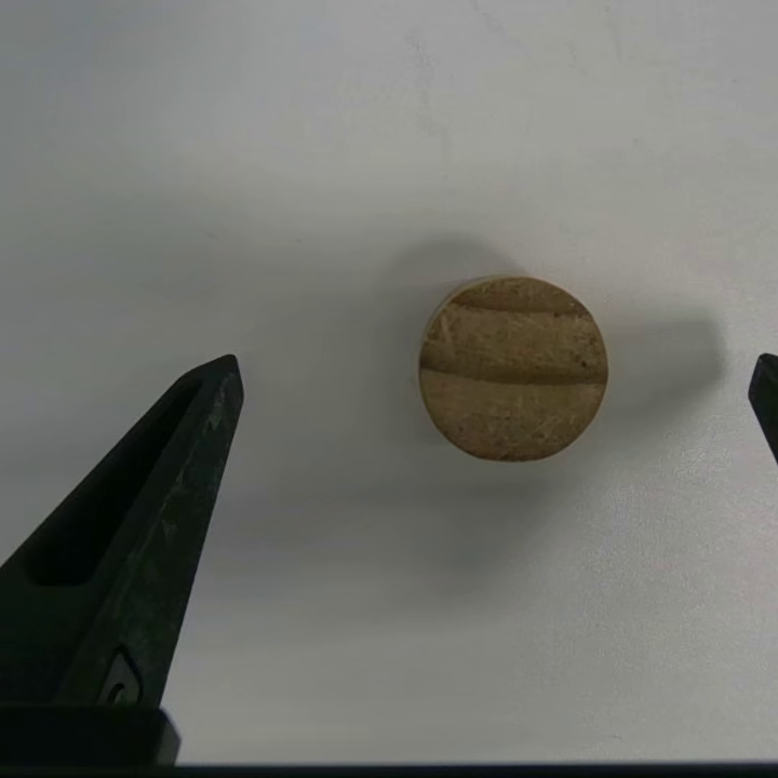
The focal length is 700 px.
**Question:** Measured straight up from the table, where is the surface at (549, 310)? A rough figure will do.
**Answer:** ~22 millimetres

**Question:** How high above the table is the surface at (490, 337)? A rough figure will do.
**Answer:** ~22 millimetres

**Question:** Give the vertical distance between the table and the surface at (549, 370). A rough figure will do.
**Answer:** ~22 millimetres

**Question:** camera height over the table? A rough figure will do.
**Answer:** ~141 millimetres

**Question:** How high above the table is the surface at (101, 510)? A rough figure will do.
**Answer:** ~59 millimetres

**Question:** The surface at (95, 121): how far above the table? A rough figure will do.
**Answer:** ~0 millimetres

